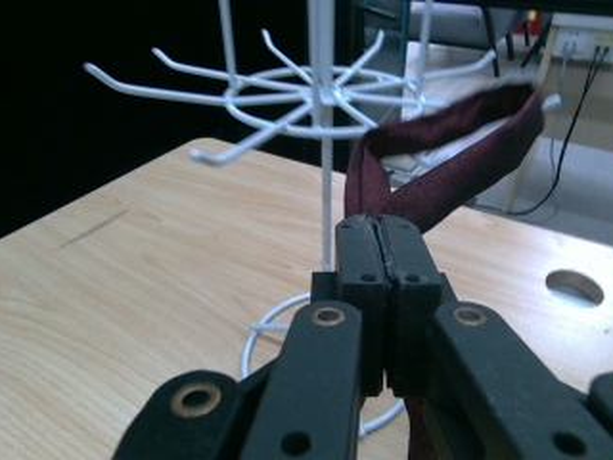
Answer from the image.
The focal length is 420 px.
the wall socket at pixel column 587, row 43 vs pixel column 395, row 324 closest ... pixel column 395, row 324
sensor-to-pixel column 464, row 363 distance ... 5.9 cm
pixel column 58, row 393 depth from viewpoint ... 31.4 cm
more distant: pixel column 575, row 92 or pixel column 50, row 269 ... pixel column 575, row 92
pixel column 567, row 83 camera depth ... 121.1 cm
line length the wall socket at pixel column 587, row 43 to pixel column 217, row 175 ... 118.1 cm
pixel column 217, row 175 observed depth ... 56.6 cm
